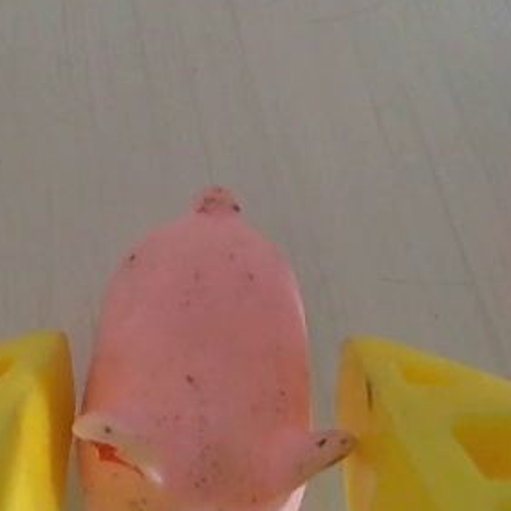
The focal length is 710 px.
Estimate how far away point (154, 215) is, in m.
0.120
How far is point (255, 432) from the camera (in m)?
0.076
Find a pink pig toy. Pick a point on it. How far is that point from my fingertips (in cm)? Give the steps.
Where the fingertips would meet: at (208, 372), depth ≈ 9.5 cm
Pink pig toy: at (201, 452), depth ≈ 7.5 cm
Ahead = object depth - fingertip depth = 7.5 - 9.5 = -2.0 cm
Right of the fingertips ≈ -0.1 cm
Down from the fingertips ≈ 0.2 cm
Total distance = √(ahead² + right² + down²) = √((-2.0)² + (-0.1)² + 0.2²) = 2.0 cm
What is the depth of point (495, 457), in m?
0.072
